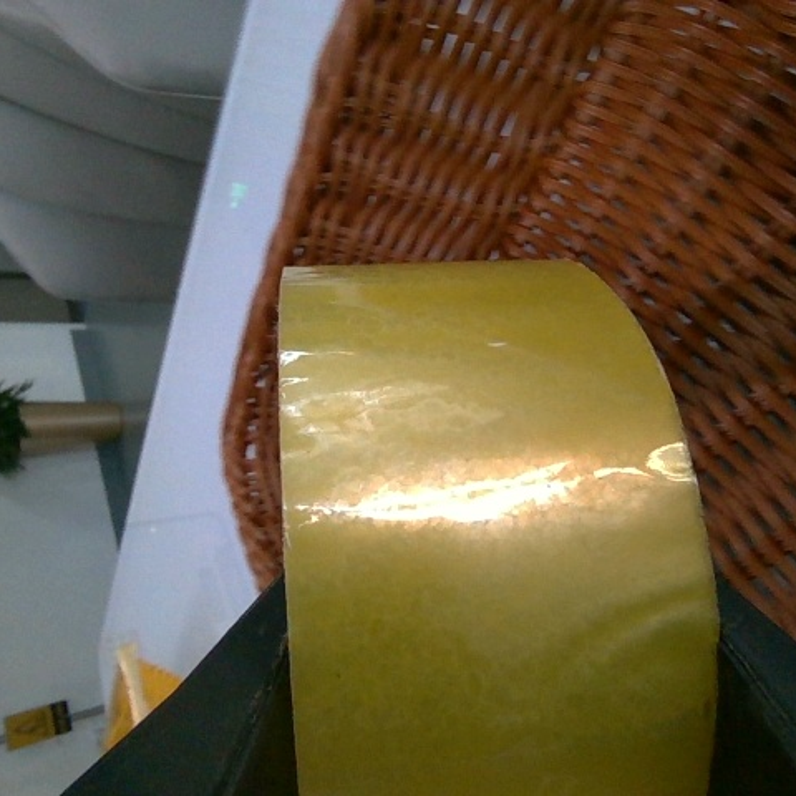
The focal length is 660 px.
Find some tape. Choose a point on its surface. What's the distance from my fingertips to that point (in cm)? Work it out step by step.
Where the fingertips would meet: at (496, 553), depth ≈ 10.0 cm
Tape: at (486, 531), depth ≈ 7.3 cm
Ahead = object depth - fingertip depth = 7.3 - 10.0 = -2.7 cm
Right of the fingertips ≈ -0.3 cm
Down from the fingertips ≈ -0.9 cm
Straight-line distance = sqrt(ahead^2 + right^2 + down^2) = sqrt((-2.7)^2 + (-0.3)^2 + (-0.9)^2) = 2.9 cm
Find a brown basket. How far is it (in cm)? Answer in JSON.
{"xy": [776, 249], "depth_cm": 13.5}
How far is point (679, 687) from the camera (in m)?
0.074
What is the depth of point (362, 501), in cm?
7.2
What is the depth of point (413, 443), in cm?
7.6
